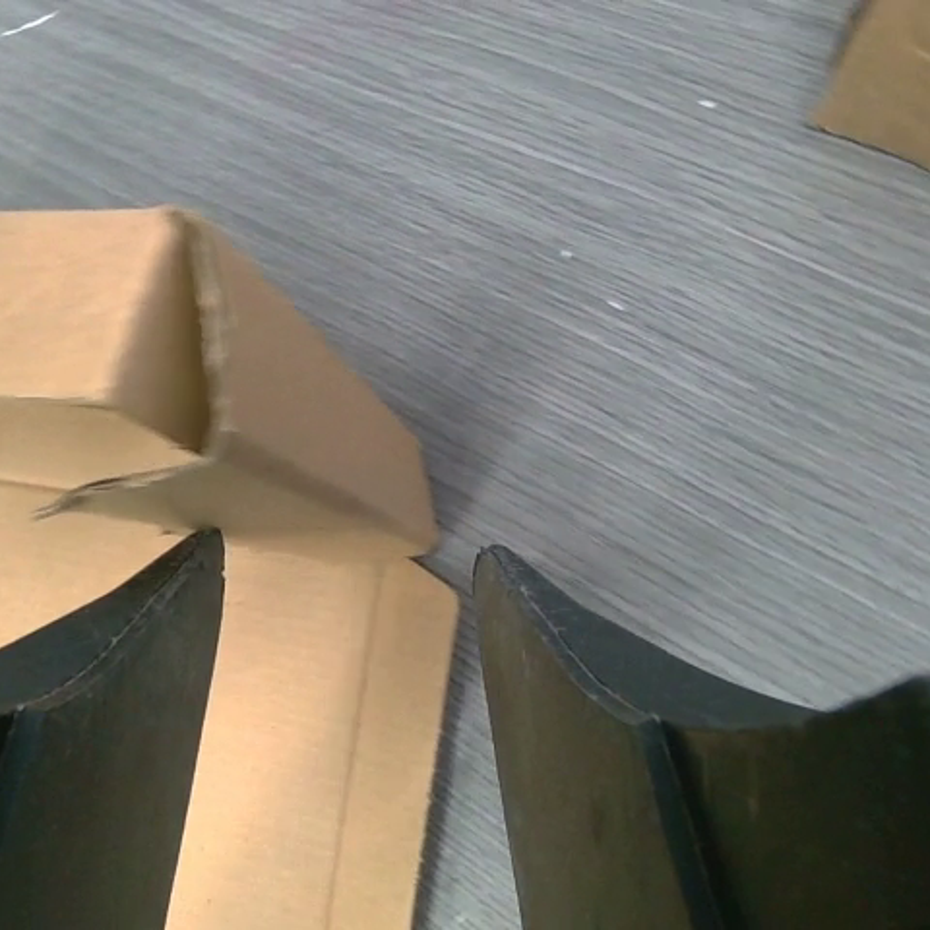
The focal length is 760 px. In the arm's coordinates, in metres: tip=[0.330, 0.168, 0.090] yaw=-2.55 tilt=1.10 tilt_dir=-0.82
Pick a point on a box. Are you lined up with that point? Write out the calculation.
Box: pixel (138, 396)
Going straight down, the gripper lands at: (422, 576)
Gap right in the image: about -0.007 m
Gap up in the image: about 0.014 m
Image right, in the arm's axes = (cos(yaw), sin(yaw)) = (cos(-2.55), sin(-2.55)) = (-0.830, -0.558)
Image up, in the arm's axes = (-sin(yaw), cos(yaw)) = (0.558, -0.830)
Move = gap right * image right + gap up * image up = -0.007 * (-0.830, -0.558) + 0.014 * (0.558, -0.830) = (0.014, -0.008) m
Goal = tip + move = (0.330, 0.168) + (0.014, -0.008) = (0.344, 0.160) m
Length of the move = sqrt(0.014^2 + (-0.008)^2) = 0.016 m
Lined up (within 0.02 m)? 0.016 < 0.02, so yes
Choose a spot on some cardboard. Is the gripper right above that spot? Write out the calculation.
Cardboard: pixel (901, 95)
Going straight down, the gripper lands at: (422, 576)
Gap right in the image: about 0.125 m
Gap up in the image: about 0.112 m
Image right, in the arm's axes = (cos(yaw), sin(yaw)) = (cos(-2.55), sin(-2.55)) = (-0.830, -0.558)
Image up, in the arm's axes = (-sin(yaw), cos(yaw)) = (0.558, -0.830)
Move = gap right * image right + gap up * image up = 0.125 * (-0.830, -0.558) + 0.112 * (0.558, -0.830) = (-0.041, -0.163) m
Goal = tip + move = (0.330, 0.168) + (-0.041, -0.163) = (0.289, 0.005) m
Length of the move = sqrt((-0.041)^2 + (-0.163)^2) = 0.168 m
Lined up (within 0.02 m)? 0.168 >= 0.02, so no
